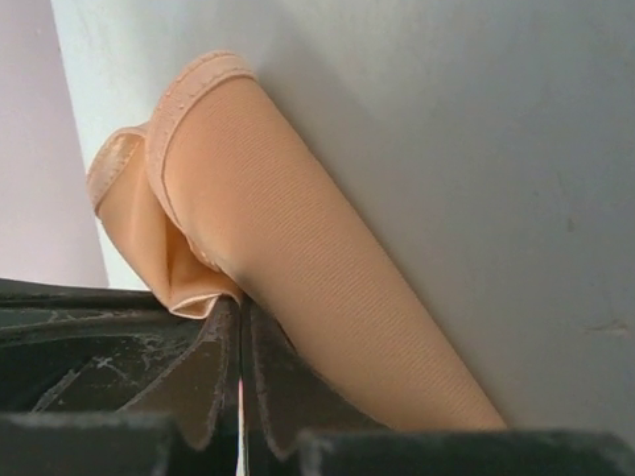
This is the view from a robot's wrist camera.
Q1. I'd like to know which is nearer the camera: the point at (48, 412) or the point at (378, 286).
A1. the point at (378, 286)

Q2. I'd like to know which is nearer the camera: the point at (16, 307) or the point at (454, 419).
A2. the point at (454, 419)

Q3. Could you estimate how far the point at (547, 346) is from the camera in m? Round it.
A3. ~0.08 m

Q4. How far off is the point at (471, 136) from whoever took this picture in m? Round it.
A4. ~0.08 m

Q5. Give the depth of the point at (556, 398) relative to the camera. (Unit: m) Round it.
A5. ~0.08 m

